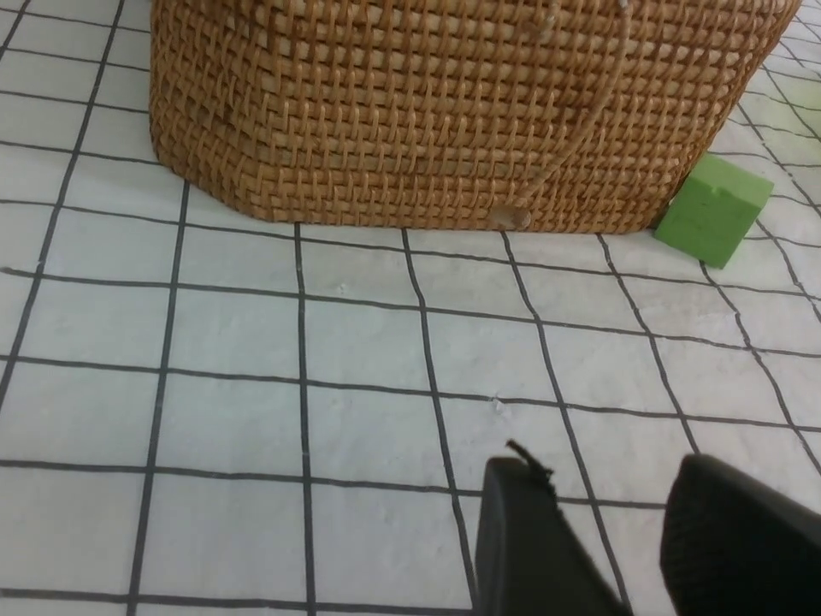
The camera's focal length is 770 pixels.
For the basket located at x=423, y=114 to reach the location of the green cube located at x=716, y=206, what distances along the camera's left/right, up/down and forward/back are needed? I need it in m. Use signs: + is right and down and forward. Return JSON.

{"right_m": 0.139, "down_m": 0.029, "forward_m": 0.049}

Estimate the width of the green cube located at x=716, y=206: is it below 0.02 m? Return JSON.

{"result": false}

